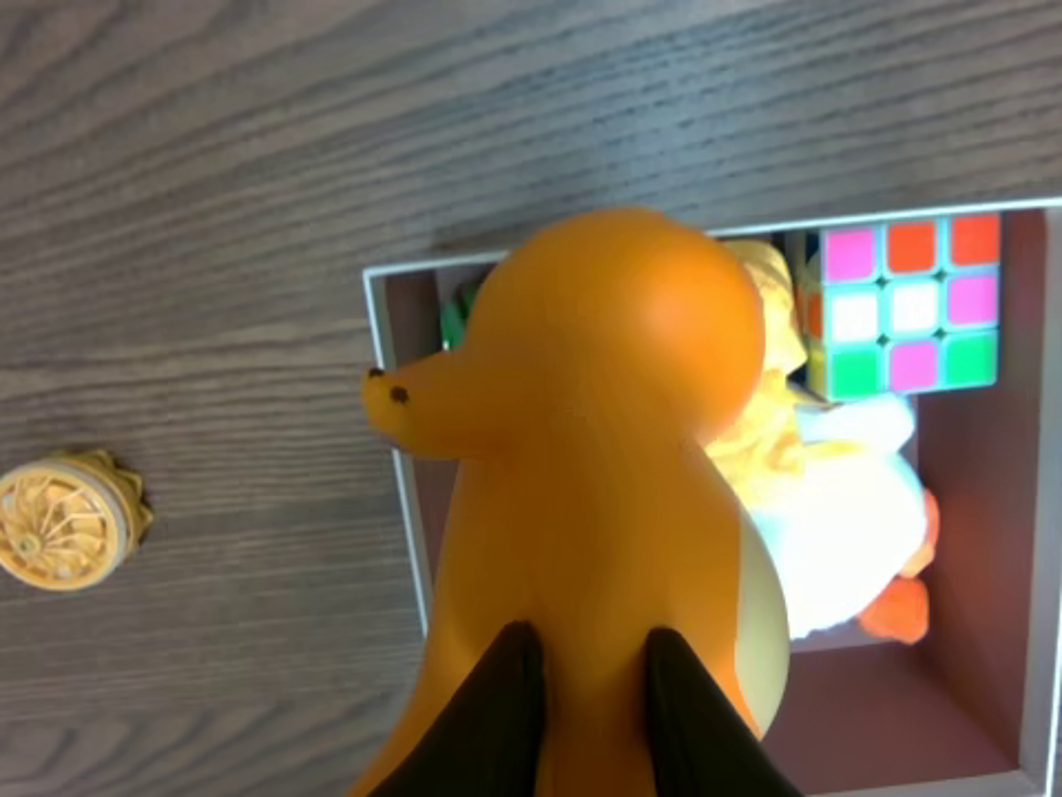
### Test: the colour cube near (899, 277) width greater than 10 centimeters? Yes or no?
no

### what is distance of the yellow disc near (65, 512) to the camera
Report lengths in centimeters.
~26.8 centimeters

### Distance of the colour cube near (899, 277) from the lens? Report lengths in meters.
~0.222 meters

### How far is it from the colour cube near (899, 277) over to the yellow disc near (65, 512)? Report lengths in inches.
~12.1 inches

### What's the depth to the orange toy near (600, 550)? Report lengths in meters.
~0.087 meters

